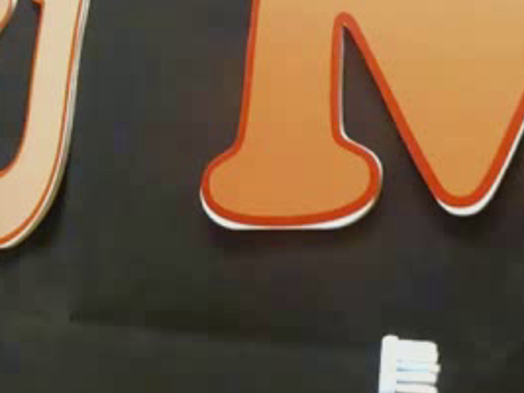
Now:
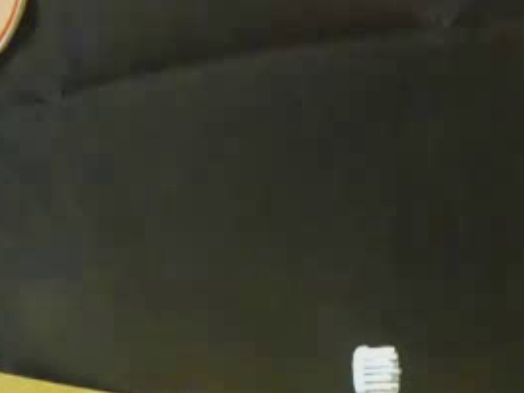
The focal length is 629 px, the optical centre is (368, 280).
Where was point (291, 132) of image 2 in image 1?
out of view
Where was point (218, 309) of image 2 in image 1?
out of view
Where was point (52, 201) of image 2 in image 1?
out of view
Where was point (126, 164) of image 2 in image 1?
out of view
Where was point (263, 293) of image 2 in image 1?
out of view
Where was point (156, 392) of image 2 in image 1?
out of view
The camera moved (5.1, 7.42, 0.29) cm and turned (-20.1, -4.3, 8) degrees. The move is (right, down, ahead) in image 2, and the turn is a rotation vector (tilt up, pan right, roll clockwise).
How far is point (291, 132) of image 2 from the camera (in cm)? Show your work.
Same point in image 1: out of view, so can't triangulate
Estimated depth ~ 39.2 cm
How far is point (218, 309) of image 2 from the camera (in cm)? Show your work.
Same point in image 1: out of view, so can't triangulate
Estimated depth ~ 49.7 cm
